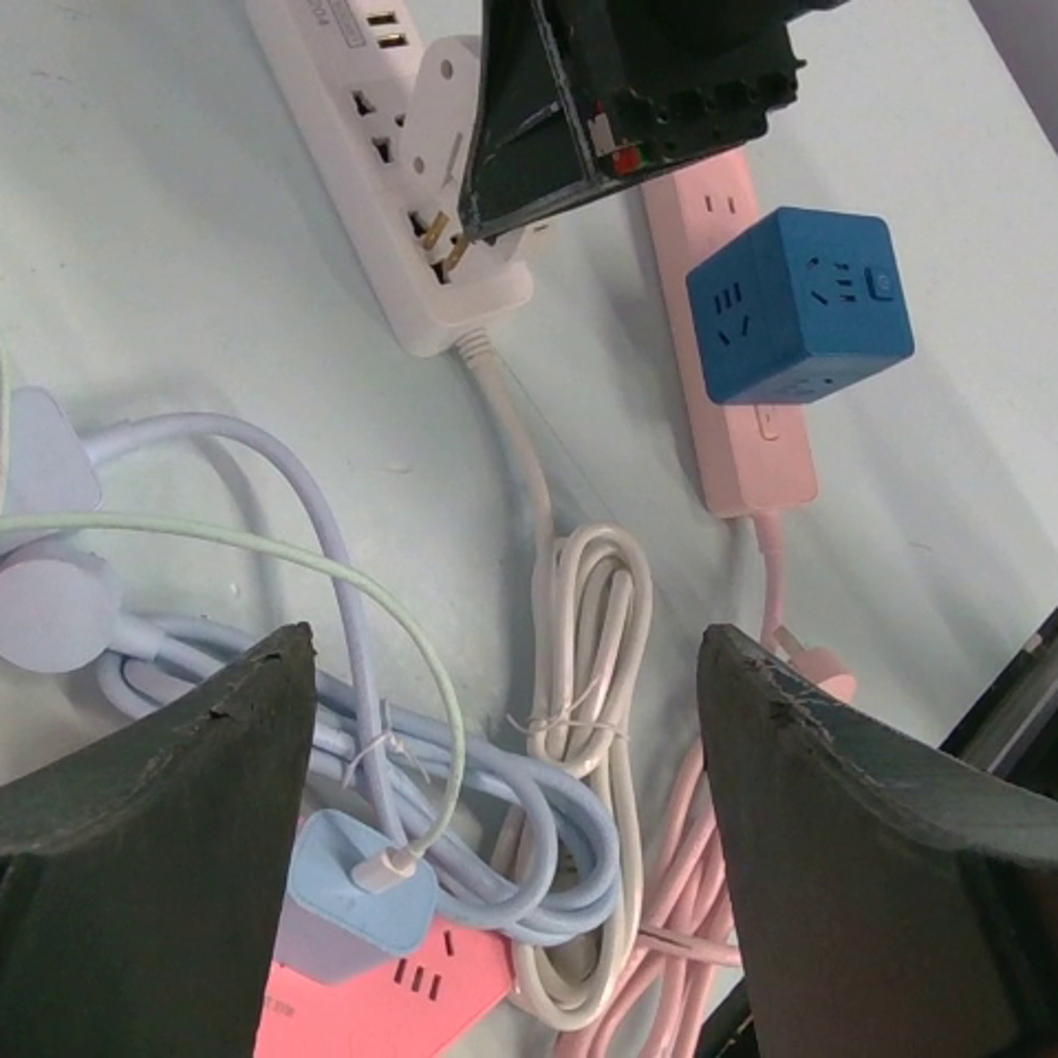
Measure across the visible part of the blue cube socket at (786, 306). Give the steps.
Real span ≈ 8.1 cm
Opposite edges: (696, 325), (901, 284)
Span in pixels = √((901 - 696)² + (325 - 284)²) = 209 px
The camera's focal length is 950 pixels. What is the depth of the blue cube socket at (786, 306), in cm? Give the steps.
Depth = focal length · real span / span in pixels = 950 · 8.1 / 209 = 36.8 cm
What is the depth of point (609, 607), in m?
0.359
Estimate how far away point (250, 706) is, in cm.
11.3
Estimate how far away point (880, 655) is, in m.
0.447
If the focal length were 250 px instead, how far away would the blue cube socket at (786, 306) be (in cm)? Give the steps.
Depth = focal length · real span / span in pixels = 250 · 8.1 / 209 = 9.7 cm
